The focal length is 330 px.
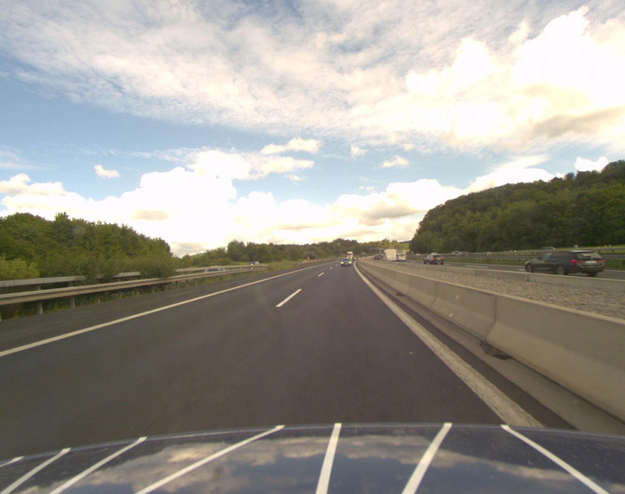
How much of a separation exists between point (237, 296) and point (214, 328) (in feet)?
22.7

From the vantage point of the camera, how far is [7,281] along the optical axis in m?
11.1

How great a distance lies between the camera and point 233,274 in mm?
32038

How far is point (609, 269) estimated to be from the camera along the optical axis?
13304 millimetres

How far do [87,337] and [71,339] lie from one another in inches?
11.5

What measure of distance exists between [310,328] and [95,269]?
11.6 metres

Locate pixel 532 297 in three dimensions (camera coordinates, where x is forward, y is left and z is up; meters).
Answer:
(6.79, -4.91, -1.11)

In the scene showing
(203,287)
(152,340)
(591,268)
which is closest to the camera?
(152,340)

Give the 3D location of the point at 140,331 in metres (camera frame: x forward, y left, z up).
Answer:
(8.35, 4.20, -2.10)

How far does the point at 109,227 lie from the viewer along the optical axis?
2558 inches

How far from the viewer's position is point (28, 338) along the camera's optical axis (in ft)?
26.4

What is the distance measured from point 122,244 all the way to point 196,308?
68163mm

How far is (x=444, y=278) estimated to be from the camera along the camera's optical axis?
13.0m

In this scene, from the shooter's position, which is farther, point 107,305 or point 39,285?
point 107,305

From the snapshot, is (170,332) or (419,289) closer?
(170,332)

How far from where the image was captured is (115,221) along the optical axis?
71.9m

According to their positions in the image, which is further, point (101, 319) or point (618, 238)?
point (618, 238)

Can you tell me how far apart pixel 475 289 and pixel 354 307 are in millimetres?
3811

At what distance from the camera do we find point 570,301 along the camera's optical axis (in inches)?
230

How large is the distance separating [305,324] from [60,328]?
6577mm

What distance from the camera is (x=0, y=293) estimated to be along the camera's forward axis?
1112cm

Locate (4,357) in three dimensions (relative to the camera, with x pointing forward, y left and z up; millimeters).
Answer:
(6420, 5621, -2054)

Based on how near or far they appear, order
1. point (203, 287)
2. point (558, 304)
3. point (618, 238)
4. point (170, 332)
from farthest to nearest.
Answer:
point (618, 238)
point (203, 287)
point (170, 332)
point (558, 304)
